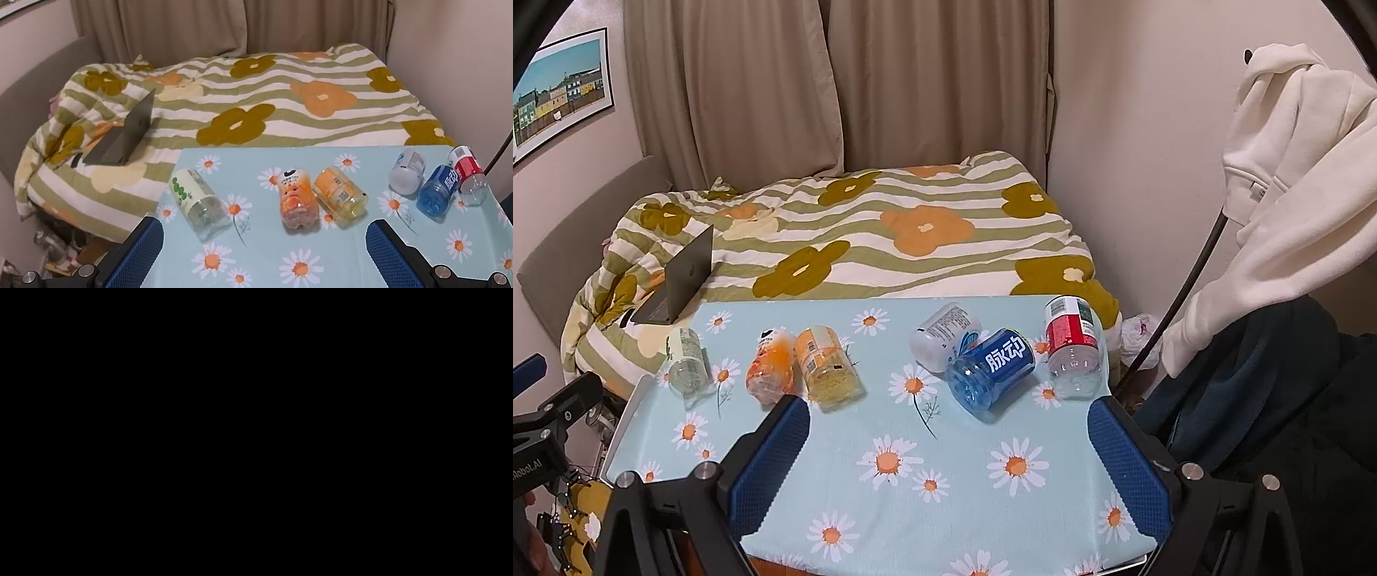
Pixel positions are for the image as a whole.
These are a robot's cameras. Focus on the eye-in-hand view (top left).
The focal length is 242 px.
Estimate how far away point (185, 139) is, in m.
0.863
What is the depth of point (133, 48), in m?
1.477
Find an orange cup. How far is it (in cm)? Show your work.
Position in the image: (297, 201)
Opposite edges: (280, 201), (316, 197)
Span in the image = √((316 - 280)² + (201 - 197)²) = 36 px
True span ≈ 5.5 cm
Distance = focal length · true span / span in the image = 242 · 5.5 / 36 = 37.0 cm
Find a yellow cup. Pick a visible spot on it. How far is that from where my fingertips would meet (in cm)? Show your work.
Where the fingertips would meet: pixel (265, 214), depth ≈ 13.1 cm
Yellow cup: pixel (340, 191), depth ≈ 35.2 cm
Ahead = object depth - fingertip depth = 35.2 - 13.1 = 22.1 cm
Right of the fingertips ≈ 11.4 cm
Down from the fingertips ≈ 2.7 cm
Total distance = √(ahead² + right² + down²) = √(22.1² + 11.4² + 2.7²) = 25.0 cm
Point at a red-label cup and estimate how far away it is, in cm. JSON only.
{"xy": [467, 172], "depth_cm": 35.5}
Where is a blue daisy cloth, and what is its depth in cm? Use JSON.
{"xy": [299, 287], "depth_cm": 29.6}
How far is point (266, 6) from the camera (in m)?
1.352
